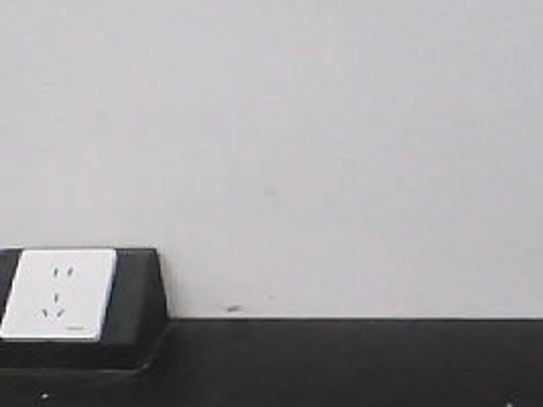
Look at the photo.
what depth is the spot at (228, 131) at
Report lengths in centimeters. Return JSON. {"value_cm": 79.6}
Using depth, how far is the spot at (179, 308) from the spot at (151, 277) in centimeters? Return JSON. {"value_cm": 5.2}
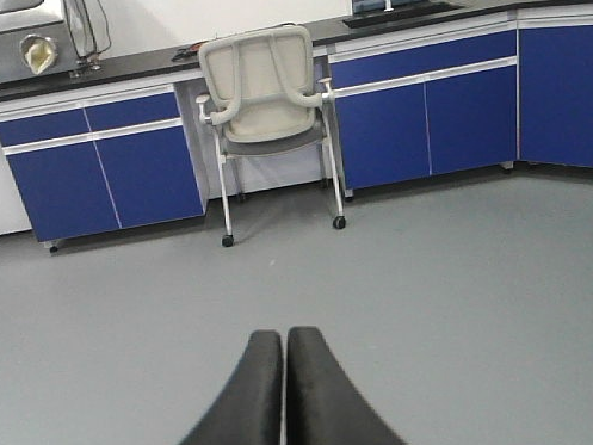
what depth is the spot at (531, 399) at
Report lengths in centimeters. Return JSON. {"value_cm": 140.2}
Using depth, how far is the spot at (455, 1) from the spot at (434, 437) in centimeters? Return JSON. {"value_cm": 212.4}
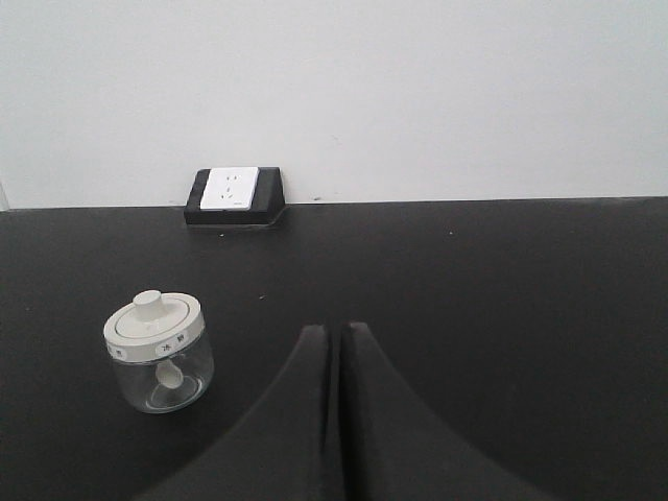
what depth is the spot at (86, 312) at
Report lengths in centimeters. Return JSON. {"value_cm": 62.1}
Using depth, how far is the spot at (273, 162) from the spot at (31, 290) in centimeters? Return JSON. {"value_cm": 40.2}
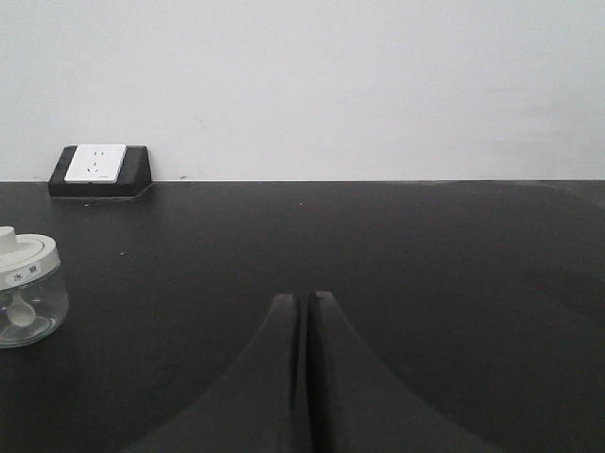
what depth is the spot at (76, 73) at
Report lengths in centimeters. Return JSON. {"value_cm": 80.8}
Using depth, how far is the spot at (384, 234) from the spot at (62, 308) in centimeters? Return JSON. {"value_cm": 39.8}
